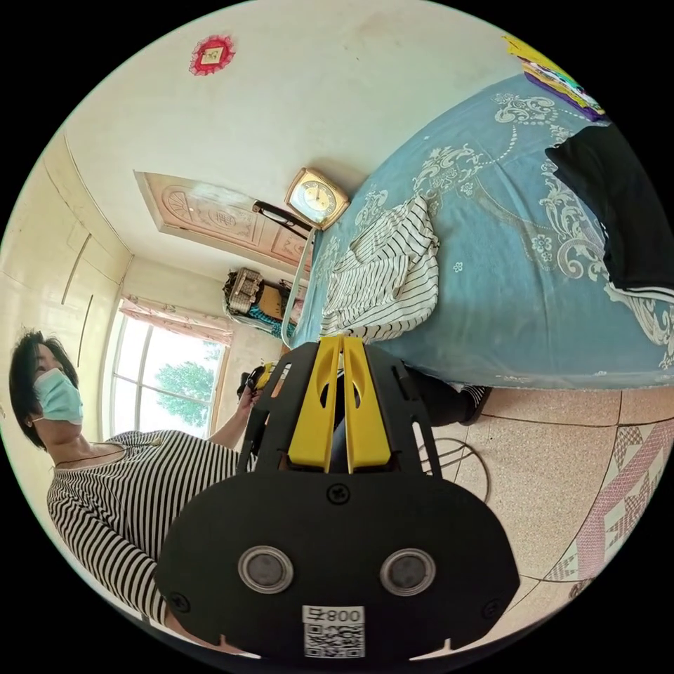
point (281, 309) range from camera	101.3 in
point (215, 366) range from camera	111.7 in
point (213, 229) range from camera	63.8 in
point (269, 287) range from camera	98.1 in
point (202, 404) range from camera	107.4 in
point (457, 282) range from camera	12.6 in
